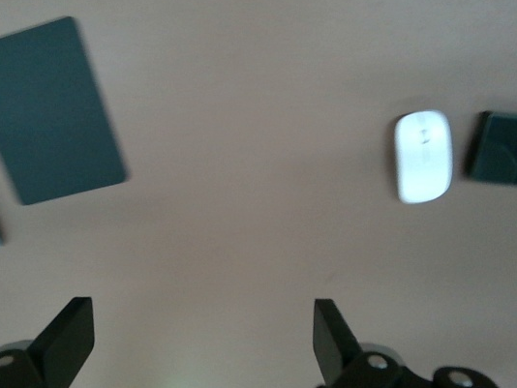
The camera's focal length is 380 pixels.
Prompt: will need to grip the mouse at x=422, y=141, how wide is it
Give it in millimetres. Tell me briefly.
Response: My estimate is 61 millimeters.

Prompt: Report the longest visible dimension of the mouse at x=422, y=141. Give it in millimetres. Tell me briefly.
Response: Roughly 109 millimeters.

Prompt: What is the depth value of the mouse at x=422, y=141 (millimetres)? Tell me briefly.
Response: Estimated at 427 millimeters.

